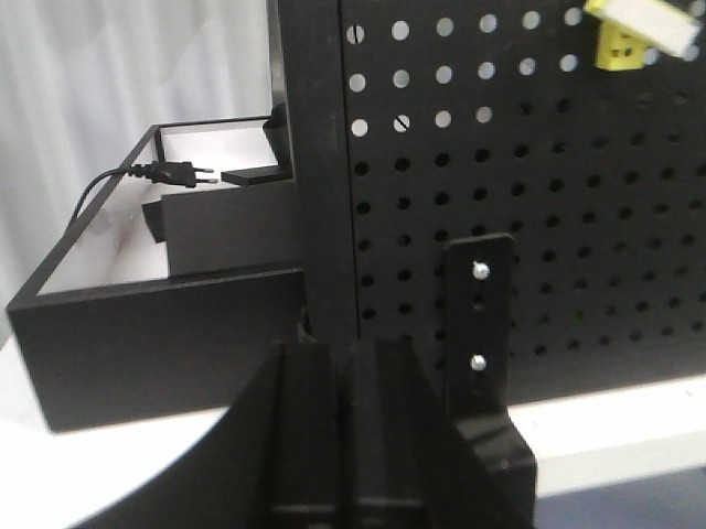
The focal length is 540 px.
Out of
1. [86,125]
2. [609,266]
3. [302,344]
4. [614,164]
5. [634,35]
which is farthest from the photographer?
[86,125]

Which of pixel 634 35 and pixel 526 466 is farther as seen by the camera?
pixel 526 466

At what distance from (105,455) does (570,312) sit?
0.228 metres

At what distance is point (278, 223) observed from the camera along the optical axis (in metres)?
0.275

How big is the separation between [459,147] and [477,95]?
0.020 meters

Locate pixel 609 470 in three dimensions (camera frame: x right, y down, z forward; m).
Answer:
(0.120, 0.103, 0.246)

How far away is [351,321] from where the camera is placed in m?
0.230

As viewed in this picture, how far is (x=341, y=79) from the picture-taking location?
0.632 feet

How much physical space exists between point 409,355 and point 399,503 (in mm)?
38

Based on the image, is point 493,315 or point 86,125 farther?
point 86,125

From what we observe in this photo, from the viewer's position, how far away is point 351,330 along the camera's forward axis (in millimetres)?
231

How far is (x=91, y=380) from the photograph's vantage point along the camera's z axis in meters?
0.266

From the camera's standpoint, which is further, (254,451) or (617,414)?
(617,414)

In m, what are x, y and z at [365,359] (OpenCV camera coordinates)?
(0.004, 0.022, 0.099)

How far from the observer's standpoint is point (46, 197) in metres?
0.917

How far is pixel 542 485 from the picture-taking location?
24.7 cm

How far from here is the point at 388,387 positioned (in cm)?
9.0

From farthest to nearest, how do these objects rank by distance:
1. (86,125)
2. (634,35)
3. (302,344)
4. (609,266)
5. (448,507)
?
(86,125), (609,266), (634,35), (302,344), (448,507)

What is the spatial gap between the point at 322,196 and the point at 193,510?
6.15 inches

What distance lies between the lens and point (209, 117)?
0.935 m

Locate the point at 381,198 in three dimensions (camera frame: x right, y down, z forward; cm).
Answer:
(1.6, -1.7, 21.4)

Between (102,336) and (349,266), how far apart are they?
0.127 metres

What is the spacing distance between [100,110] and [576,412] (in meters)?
0.863
